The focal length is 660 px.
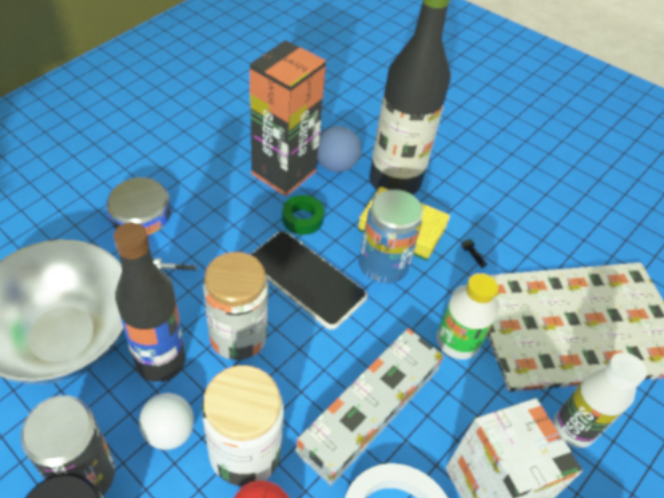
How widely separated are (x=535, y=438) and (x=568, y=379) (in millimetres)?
193

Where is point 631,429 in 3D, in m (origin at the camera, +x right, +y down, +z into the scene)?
(0.316, 0.192, 0.763)

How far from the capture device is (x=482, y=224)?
92.7cm

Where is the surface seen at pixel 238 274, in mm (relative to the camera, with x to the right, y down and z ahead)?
(-99, 27, 685)

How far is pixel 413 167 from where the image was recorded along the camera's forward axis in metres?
0.901

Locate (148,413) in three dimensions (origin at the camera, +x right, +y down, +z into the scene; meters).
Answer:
(-0.187, 0.168, 0.661)

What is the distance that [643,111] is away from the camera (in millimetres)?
1101

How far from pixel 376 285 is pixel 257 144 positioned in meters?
0.250

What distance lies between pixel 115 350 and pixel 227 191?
0.286m

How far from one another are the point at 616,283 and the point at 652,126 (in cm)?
34.0

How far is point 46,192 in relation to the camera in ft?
2.945

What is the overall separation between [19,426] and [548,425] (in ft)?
1.758

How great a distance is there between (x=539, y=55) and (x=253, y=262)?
73.5 cm

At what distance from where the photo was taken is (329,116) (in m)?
1.042

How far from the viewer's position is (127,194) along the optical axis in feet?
2.830

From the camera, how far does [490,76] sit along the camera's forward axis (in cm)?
113.3

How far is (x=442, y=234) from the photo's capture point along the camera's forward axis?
2.990 ft

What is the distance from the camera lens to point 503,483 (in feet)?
1.974
